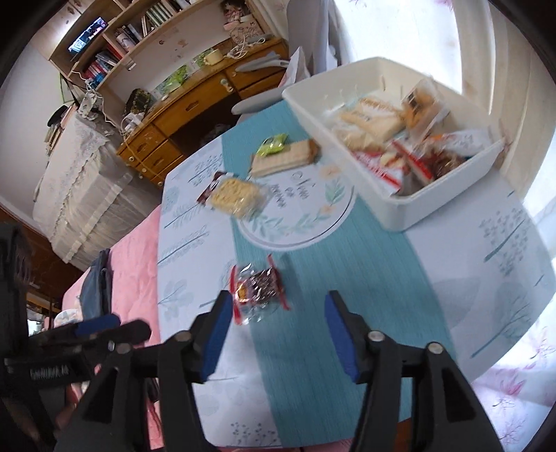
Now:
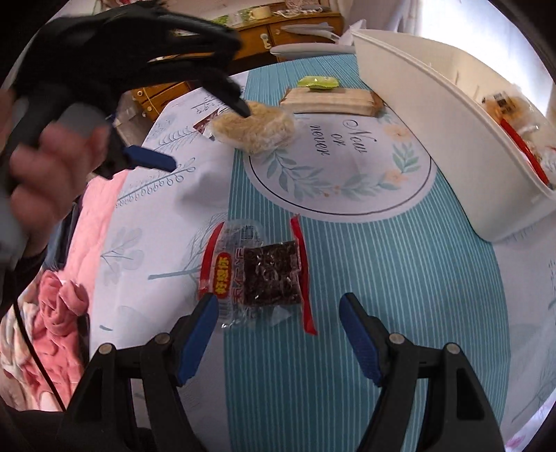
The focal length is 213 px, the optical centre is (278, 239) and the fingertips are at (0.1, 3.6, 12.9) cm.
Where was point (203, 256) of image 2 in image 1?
[230, 285]
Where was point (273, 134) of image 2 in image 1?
[250, 203]
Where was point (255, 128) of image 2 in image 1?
[237, 203]
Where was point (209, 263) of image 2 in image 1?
[234, 288]
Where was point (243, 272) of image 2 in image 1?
[251, 288]
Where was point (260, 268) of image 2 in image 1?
[258, 285]
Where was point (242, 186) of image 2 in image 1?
[240, 240]
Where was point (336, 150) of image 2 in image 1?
[290, 200]
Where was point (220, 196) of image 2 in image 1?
[229, 249]
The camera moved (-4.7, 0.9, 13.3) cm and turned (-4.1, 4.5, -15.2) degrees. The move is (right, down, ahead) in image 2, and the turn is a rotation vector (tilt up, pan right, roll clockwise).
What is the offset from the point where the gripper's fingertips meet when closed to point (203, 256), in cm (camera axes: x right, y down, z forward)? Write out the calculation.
Same point in image 1: (230, 285)
Lens distortion: small
Corrected for the turn = (230, 285) rotated by (4.1, -4.5, 15.2) degrees = (204, 254)
Parallax in y = 254 - 256 = -2 px, too small to triangulate
Depth by eye ≈ 16.2 cm
Right of the camera ≈ -6.0 cm
Down from the camera ≈ 1.3 cm
From the fingertips = (right, down, depth) - fingertips = (-6.0, 1.3, 16.2) - (0.1, 3.6, 12.9) = (-6.1, -2.3, 3.3) cm
Between the fingers? no
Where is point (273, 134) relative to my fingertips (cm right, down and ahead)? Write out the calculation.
Same point in image 1: (250, 203)
Lens distortion: too large to triangulate
Depth by eye ≈ 19.2 cm
Right of the camera ≈ -0.5 cm
Down from the camera ≈ -10.4 cm
From the fingertips = (right, down, depth) - fingertips = (-0.5, -10.4, 19.2) - (0.1, 3.6, 12.9) = (-0.6, -14.0, 6.3) cm
Between the fingers? no
